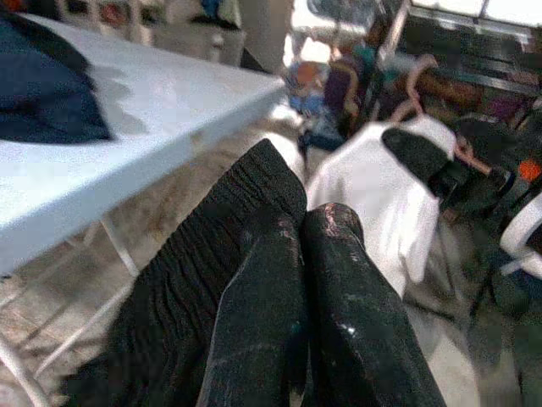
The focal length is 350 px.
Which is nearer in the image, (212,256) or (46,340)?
(212,256)

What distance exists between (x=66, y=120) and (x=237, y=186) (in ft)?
0.989

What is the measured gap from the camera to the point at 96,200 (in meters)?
0.324

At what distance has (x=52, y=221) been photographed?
28.3 cm

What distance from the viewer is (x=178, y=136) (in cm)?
41.1

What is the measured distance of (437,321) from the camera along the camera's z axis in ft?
3.483

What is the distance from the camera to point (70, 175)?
303mm

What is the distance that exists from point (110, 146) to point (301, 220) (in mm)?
317

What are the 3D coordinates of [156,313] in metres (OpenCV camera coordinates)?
(-0.037, 0.034, 0.108)

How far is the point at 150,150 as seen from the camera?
0.372 meters

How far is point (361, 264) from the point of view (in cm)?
6.8

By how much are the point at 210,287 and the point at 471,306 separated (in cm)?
125.1

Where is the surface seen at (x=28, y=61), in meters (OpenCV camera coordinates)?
(-0.225, -0.132, 0.311)

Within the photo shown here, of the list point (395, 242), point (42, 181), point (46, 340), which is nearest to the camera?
point (42, 181)

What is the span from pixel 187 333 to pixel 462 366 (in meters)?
1.096

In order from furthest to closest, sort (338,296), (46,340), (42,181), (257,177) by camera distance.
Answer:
1. (46,340)
2. (42,181)
3. (257,177)
4. (338,296)

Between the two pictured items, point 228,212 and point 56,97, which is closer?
point 228,212

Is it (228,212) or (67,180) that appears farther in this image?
(67,180)

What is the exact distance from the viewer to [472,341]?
102.0 centimetres

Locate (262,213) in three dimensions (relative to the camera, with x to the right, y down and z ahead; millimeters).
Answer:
(-3, 2, 91)

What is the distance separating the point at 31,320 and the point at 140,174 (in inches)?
32.69

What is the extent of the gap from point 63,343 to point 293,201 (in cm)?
102.4

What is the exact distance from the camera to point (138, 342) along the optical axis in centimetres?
10.4
